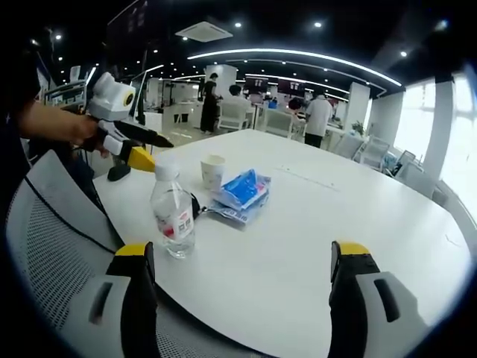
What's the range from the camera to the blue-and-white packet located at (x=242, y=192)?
38.4 cm
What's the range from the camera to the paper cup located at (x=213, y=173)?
42.2 cm
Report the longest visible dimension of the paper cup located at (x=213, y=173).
10.1 cm
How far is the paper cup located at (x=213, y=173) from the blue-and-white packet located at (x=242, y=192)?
10.0 cm
